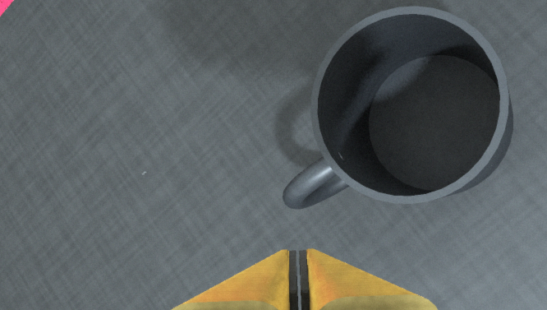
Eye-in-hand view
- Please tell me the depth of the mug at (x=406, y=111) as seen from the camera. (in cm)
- Roughly 32cm.
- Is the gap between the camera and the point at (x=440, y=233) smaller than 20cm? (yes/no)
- No.
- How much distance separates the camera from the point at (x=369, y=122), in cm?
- Roughly 33cm.
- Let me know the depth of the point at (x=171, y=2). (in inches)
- Roughly 15in.
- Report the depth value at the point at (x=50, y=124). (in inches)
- Roughly 16in.
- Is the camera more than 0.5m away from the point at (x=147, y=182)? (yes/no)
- No.
